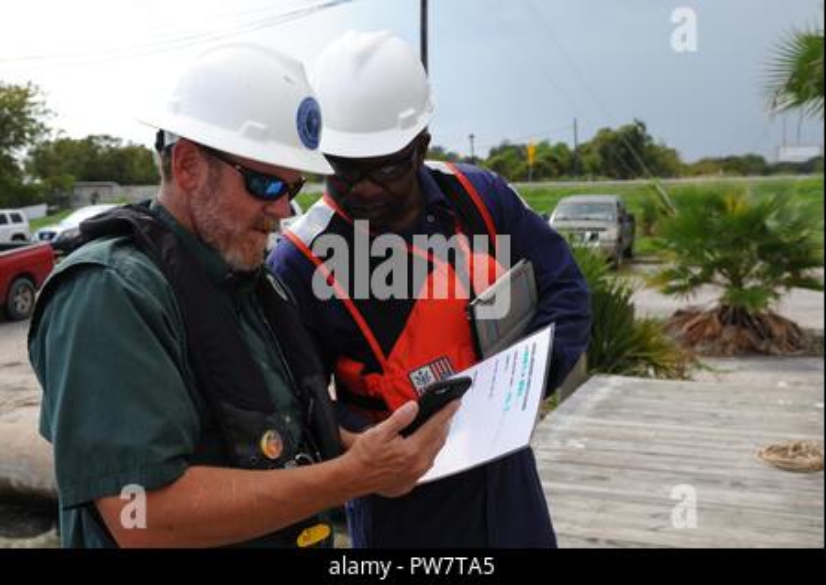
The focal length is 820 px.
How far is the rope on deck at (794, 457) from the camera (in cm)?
425.0
